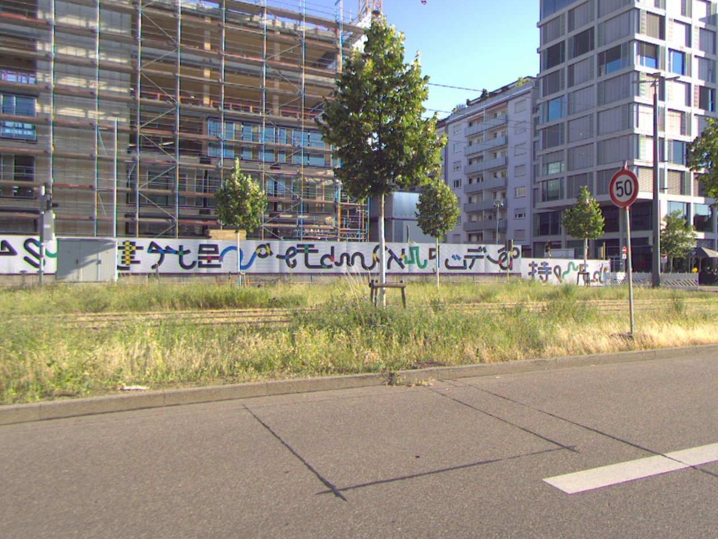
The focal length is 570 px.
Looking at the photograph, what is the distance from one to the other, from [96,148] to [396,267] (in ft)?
73.4

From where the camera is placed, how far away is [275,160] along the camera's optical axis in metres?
45.4

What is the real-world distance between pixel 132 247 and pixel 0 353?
2992 cm

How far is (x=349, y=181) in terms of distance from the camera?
10.2 m

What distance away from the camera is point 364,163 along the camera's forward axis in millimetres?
9838

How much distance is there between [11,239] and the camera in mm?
32513

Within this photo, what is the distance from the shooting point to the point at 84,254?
23630 millimetres

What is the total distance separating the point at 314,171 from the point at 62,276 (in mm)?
24844

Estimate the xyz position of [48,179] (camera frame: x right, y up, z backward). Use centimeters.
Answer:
(-2008, 560, -3775)

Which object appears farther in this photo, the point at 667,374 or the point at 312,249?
the point at 312,249

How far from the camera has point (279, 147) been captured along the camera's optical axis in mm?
46286

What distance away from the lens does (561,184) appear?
211 feet

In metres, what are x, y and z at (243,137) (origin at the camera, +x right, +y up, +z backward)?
(-8.62, 9.48, -42.59)

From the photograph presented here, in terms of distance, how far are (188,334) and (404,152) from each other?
15.3 ft

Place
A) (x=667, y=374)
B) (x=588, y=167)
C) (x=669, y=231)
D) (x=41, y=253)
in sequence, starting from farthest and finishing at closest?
(x=588, y=167)
(x=669, y=231)
(x=41, y=253)
(x=667, y=374)

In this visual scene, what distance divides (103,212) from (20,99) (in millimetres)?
8518

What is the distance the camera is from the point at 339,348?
7.92 m

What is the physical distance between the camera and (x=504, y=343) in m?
8.35

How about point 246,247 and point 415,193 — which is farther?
point 246,247

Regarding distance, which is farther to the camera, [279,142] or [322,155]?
[322,155]

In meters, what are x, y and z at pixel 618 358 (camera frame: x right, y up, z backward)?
(3.75, -1.23, -8.00)

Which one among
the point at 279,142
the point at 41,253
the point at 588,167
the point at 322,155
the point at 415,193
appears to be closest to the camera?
the point at 415,193

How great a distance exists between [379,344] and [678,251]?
55605 mm
